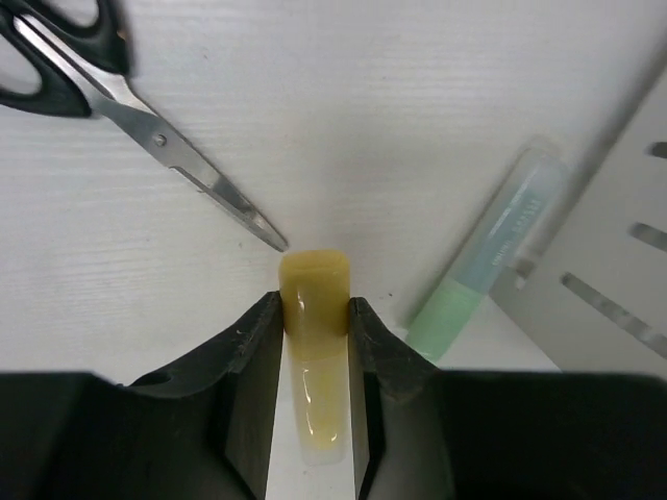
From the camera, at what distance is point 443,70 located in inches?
6.79

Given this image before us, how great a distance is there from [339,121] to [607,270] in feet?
0.416

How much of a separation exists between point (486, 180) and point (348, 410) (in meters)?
0.124

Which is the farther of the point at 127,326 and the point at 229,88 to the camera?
the point at 127,326

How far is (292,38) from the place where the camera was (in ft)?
0.523

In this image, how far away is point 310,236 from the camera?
0.196 meters

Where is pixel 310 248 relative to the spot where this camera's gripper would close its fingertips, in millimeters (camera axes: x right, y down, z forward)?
(-4, -21, 49)

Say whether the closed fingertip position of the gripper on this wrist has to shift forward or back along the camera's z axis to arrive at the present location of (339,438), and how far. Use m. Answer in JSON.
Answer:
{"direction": "forward", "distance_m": 0.022}

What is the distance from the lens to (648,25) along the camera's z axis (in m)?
0.177

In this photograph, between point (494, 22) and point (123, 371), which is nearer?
point (494, 22)

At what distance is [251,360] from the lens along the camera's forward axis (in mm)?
86

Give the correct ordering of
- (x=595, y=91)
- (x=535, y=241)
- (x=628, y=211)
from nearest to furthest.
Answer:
1. (x=628, y=211)
2. (x=595, y=91)
3. (x=535, y=241)

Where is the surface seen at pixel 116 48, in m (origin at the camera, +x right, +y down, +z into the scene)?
(-0.078, -0.076, 0.147)

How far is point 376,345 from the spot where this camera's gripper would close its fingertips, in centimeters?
5.7

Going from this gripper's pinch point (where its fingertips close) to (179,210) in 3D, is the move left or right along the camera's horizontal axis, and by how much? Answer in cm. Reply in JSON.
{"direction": "left", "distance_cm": 6.1}

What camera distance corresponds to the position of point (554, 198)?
0.203 metres

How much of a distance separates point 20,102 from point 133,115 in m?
0.039

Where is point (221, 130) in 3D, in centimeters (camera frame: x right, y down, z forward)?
(-4.5, -5.3, 17.0)

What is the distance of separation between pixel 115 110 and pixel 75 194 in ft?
0.136

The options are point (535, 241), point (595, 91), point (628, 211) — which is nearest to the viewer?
point (628, 211)

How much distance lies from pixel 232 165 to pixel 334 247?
6.1cm

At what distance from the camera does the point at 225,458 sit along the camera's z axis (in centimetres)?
6.6

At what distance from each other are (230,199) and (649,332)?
0.169 metres

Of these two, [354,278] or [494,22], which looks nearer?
[494,22]

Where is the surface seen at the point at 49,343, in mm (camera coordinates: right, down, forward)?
(-138, 43, 199)

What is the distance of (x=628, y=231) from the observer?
6.33 inches

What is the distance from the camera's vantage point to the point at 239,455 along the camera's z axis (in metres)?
0.075
